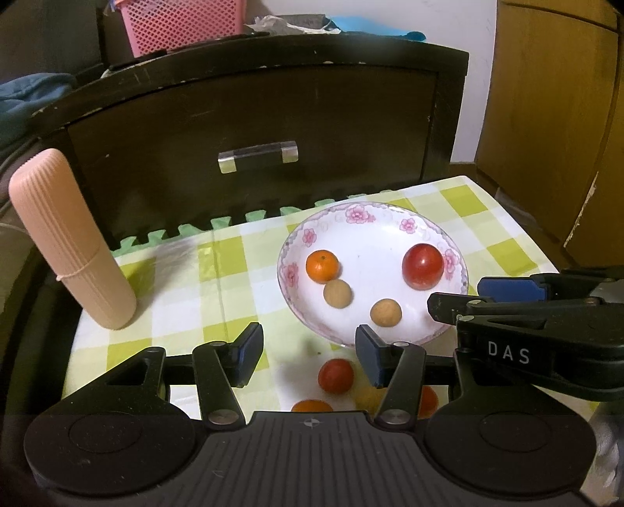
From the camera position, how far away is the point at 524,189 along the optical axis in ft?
2.197

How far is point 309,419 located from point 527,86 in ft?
3.044

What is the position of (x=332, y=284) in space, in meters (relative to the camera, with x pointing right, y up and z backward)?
(0.019, -0.020, -0.264)

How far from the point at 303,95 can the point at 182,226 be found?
8.93 inches

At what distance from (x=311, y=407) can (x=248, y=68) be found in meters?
0.317

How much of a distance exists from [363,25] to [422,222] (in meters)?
0.365

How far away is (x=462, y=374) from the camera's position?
0.252 ft

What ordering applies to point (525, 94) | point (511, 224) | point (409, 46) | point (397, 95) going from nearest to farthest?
point (409, 46)
point (397, 95)
point (511, 224)
point (525, 94)

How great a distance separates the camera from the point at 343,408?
212mm

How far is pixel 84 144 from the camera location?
0.809 ft

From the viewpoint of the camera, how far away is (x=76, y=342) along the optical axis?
0.241 metres

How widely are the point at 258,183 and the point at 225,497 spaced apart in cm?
35.0

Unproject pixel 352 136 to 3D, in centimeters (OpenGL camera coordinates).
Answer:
(5.0, 15.6, -33.3)

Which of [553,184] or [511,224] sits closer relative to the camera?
[511,224]

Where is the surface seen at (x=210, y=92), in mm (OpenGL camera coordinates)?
(-107, 181, -258)

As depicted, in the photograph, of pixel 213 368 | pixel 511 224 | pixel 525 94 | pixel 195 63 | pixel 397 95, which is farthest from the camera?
pixel 525 94

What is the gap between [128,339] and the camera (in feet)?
0.822

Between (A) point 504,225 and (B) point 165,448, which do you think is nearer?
(B) point 165,448

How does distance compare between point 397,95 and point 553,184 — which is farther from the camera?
point 553,184

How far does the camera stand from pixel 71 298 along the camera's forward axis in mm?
280

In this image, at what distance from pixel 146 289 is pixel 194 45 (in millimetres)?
363

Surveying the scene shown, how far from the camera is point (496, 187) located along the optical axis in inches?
31.25

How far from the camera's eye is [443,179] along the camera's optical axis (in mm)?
402
